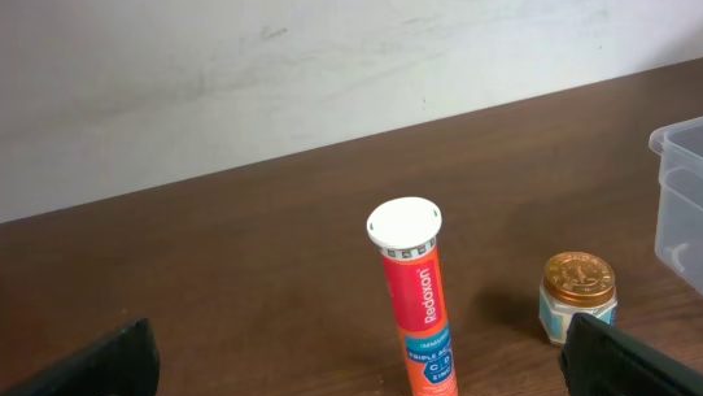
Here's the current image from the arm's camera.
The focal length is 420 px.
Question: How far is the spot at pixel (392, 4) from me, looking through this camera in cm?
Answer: ~53.4 centimetres

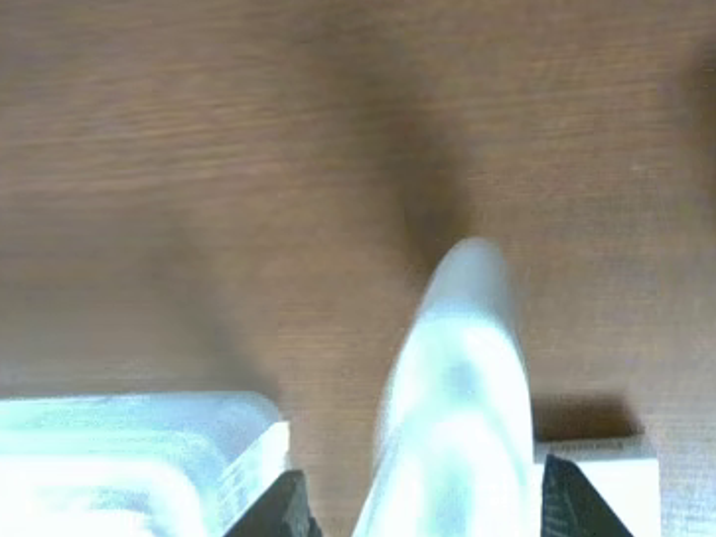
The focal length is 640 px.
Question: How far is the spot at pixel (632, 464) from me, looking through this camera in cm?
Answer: ~23.9 centimetres

